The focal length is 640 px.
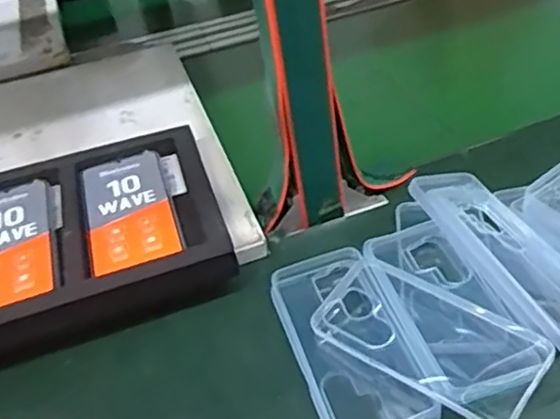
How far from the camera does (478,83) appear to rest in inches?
42.42

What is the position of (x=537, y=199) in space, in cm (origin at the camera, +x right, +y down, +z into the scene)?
(23.4, -0.9, 56.2)

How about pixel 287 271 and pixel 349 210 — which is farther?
pixel 349 210

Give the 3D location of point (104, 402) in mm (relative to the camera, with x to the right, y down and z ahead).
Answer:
(-131, 146, 494)

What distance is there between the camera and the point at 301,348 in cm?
50.2

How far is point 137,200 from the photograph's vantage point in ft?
2.048

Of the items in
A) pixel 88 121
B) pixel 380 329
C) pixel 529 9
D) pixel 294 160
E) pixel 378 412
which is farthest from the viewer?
pixel 529 9

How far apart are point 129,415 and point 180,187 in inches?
9.59

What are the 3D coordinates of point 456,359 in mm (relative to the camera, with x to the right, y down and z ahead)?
(136, 115, 479)

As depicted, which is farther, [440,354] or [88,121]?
[88,121]

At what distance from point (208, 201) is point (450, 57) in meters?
0.613

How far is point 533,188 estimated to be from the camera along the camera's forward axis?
1.874 ft

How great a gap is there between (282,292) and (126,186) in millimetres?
199

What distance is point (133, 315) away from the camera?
551mm

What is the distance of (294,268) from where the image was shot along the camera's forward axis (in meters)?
0.558

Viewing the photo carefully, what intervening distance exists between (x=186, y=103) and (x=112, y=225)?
0.825 feet

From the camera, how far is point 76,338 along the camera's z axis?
545 mm

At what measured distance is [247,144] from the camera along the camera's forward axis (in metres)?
0.854

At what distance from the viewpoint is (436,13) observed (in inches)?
41.38

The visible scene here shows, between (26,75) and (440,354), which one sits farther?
(26,75)

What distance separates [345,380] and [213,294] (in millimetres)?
147

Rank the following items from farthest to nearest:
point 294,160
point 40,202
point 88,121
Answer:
point 88,121 > point 40,202 > point 294,160

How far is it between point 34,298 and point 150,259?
0.301 feet
